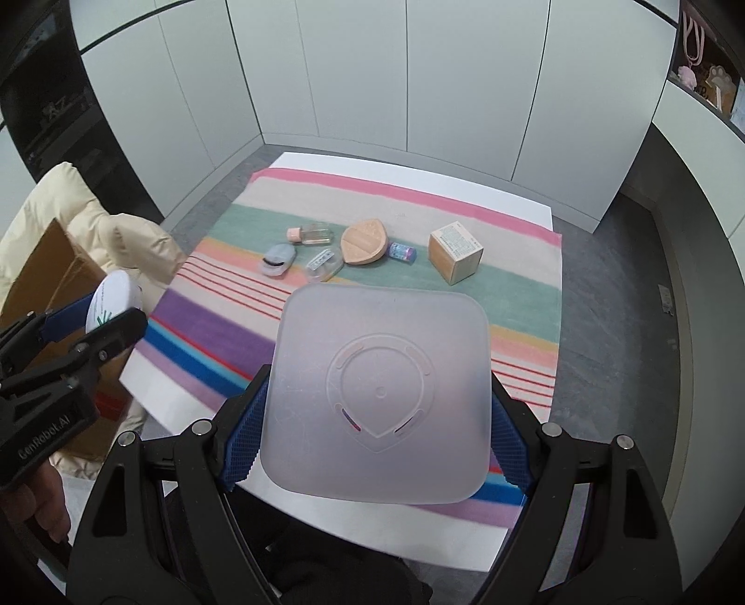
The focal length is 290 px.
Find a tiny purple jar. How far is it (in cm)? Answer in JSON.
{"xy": [402, 252], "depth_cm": 35.6}
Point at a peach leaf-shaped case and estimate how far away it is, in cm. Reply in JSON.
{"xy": [364, 243], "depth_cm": 35.7}
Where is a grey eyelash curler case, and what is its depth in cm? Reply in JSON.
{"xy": [278, 260], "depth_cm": 36.1}
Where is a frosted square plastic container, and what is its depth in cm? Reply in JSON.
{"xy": [380, 396], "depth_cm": 9.2}
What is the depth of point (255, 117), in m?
1.29
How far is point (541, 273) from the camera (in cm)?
34.9
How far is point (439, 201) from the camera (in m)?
0.43
